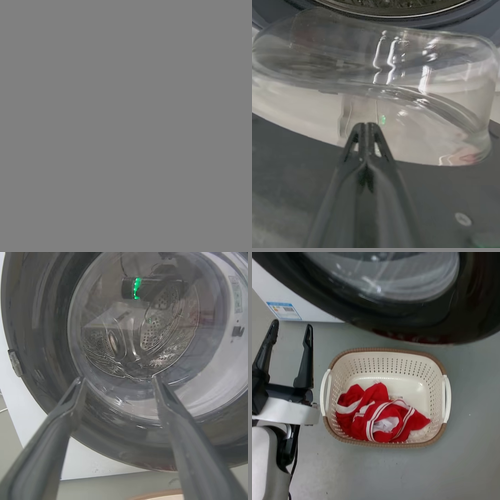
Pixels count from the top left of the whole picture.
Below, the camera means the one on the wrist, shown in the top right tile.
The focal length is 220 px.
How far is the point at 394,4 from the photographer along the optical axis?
0.454m

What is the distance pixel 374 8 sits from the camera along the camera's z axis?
45.8 centimetres

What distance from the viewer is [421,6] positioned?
0.424 metres

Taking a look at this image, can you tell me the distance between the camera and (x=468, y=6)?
0.321m

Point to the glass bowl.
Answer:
[365,79]

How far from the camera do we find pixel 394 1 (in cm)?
45.4

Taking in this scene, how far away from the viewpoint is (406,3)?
44.6cm
